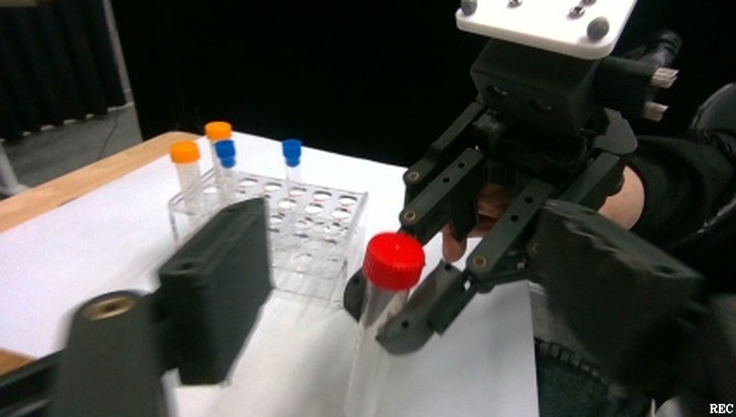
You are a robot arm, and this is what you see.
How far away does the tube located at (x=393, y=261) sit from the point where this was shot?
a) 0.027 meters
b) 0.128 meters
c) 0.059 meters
b
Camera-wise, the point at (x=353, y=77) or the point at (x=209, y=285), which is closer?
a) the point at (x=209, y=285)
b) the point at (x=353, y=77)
a
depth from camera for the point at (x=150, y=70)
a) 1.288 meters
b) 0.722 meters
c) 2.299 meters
a
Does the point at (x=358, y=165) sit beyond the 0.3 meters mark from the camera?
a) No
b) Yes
b
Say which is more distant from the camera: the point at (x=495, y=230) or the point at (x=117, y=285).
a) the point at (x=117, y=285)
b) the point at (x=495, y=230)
a
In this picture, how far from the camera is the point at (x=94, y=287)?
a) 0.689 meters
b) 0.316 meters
b
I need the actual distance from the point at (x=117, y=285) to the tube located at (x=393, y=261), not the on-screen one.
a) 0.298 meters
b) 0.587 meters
a
